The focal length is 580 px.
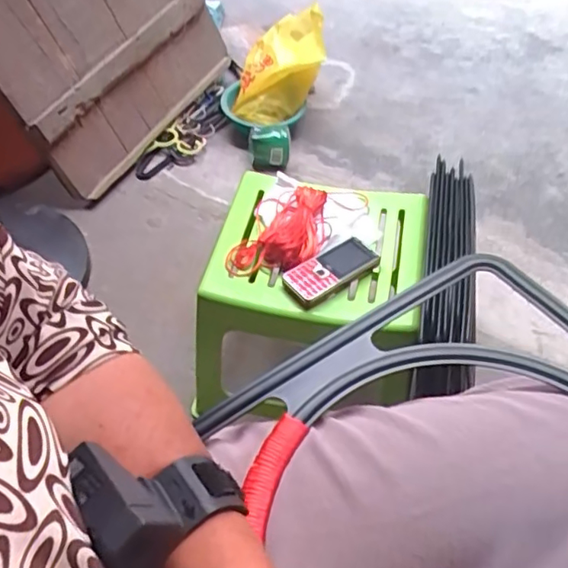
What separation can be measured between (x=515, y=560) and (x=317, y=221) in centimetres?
57.4

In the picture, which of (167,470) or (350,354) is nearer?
(167,470)

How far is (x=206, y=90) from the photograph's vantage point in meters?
1.60

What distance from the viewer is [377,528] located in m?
0.32

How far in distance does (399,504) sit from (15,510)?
202mm

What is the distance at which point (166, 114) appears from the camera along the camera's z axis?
57.94 inches

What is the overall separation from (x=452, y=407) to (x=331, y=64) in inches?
63.18

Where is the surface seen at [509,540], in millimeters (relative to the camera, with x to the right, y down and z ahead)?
(125, 142, 321)

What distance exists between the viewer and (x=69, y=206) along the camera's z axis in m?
1.27

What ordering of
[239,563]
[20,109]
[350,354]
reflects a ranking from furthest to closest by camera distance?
[20,109]
[350,354]
[239,563]

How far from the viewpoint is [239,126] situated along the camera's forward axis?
152.0 cm

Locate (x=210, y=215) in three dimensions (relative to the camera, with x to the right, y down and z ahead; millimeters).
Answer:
(-161, -151, 1293)

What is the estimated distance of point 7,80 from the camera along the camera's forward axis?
3.611ft

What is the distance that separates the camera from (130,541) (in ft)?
0.75

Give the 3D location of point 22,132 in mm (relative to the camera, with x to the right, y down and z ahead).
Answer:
(-514, -298, 1156)

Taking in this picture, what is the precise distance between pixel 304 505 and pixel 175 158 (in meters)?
1.23

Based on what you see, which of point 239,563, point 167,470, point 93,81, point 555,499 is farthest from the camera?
point 93,81

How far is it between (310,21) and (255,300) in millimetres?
1114

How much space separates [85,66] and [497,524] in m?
1.23

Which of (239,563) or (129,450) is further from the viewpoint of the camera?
(129,450)

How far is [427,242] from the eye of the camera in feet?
2.94

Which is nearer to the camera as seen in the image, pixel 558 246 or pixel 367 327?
pixel 367 327

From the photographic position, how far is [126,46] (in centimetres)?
134.2
